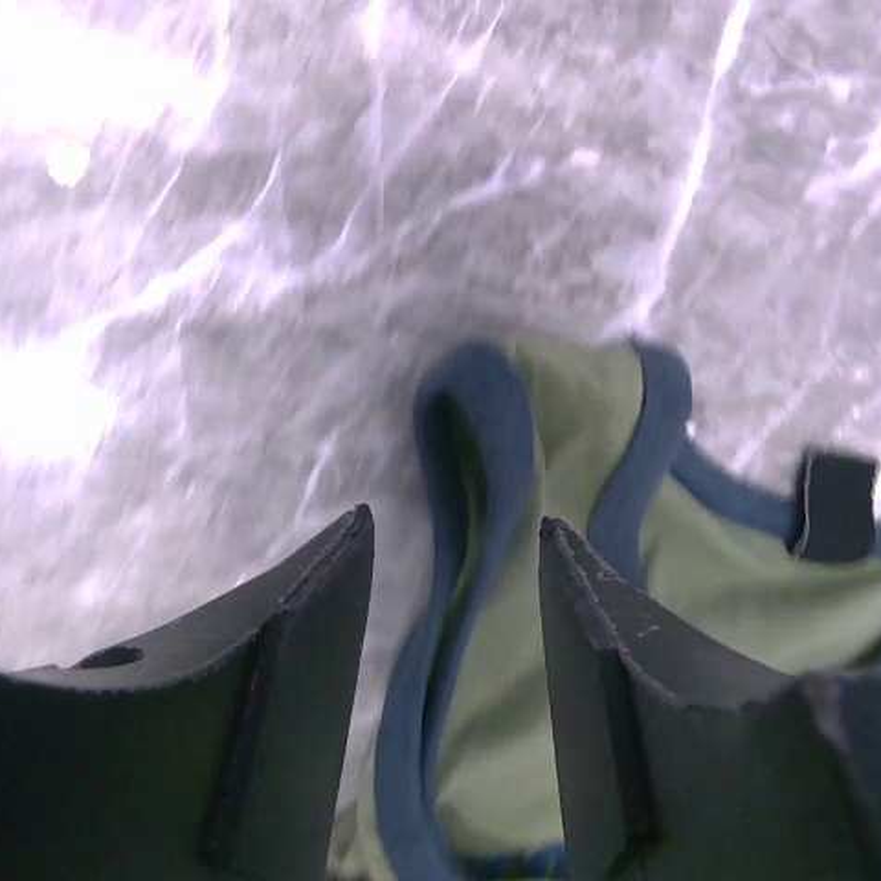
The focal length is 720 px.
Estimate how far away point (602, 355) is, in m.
0.205
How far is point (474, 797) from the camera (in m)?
0.256
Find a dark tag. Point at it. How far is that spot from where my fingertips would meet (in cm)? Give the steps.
Where the fingertips would meet: pixel (455, 530), depth ≈ 14.9 cm
Dark tag: pixel (836, 507), depth ≈ 25.1 cm
Ahead = object depth - fingertip depth = 25.1 - 14.9 = 10.2 cm
Right of the fingertips ≈ 13.0 cm
Down from the fingertips ≈ 0.4 cm
Distance = √(ahead² + right² + down²) = √(10.2² + 13.0² + 0.4²) = 16.5 cm
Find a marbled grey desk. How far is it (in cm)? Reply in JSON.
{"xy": [173, 221], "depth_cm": 16.1}
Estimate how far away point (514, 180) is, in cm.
18.1
